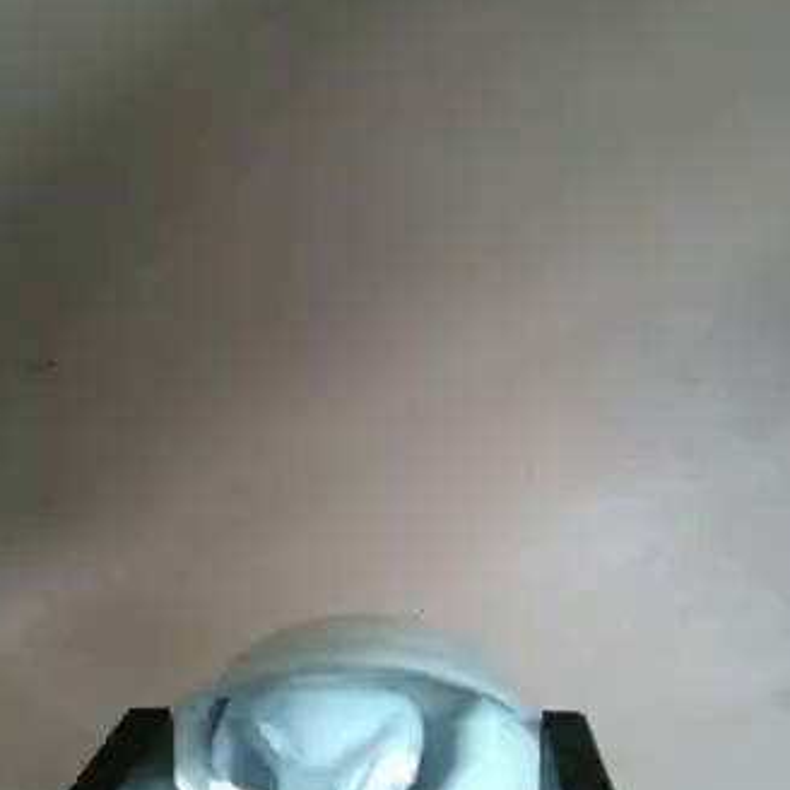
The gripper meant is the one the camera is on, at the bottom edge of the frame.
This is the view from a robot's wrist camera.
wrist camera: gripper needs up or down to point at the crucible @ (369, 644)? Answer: Up.
